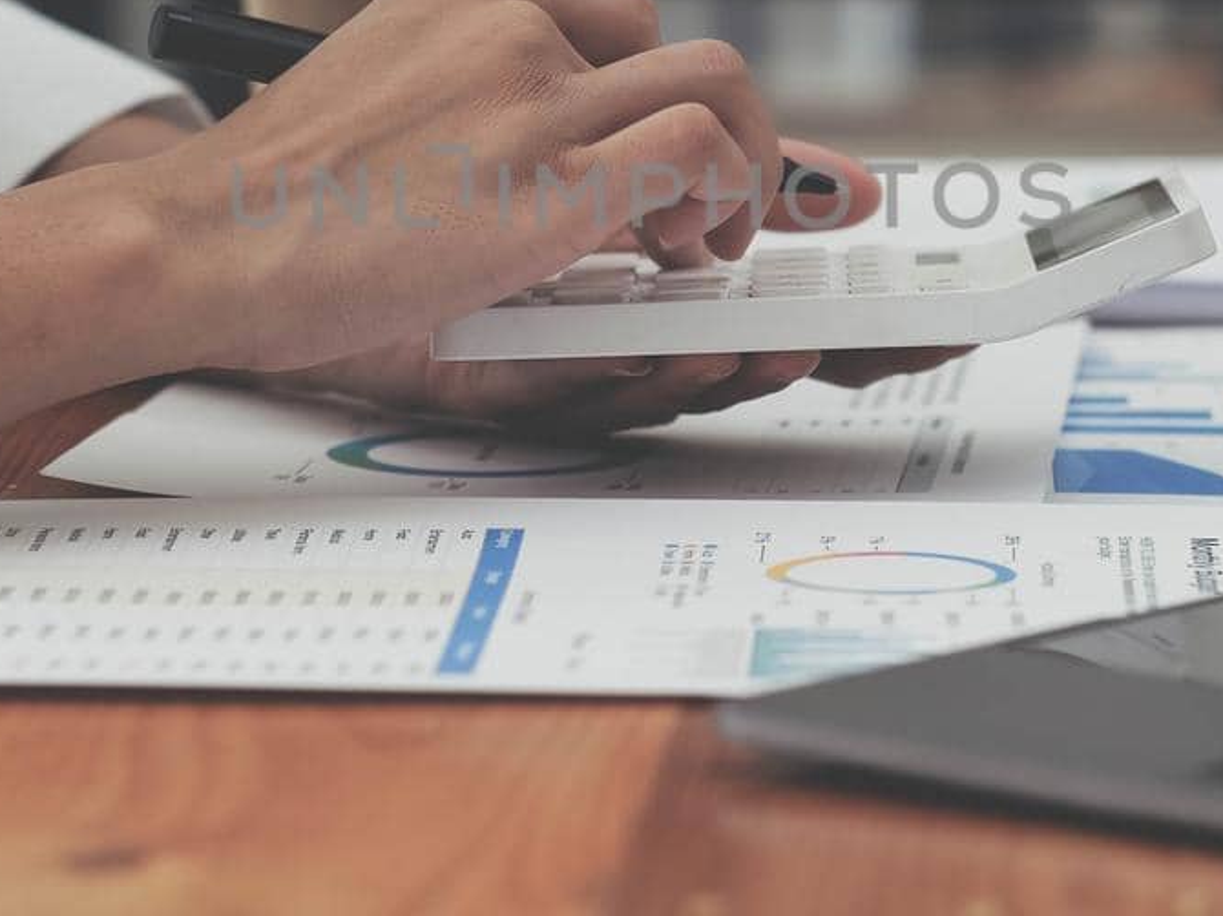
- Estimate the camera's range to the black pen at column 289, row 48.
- About 84.0 cm from the camera.
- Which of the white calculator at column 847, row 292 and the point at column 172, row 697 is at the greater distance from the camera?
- The farther one is the white calculator at column 847, row 292.
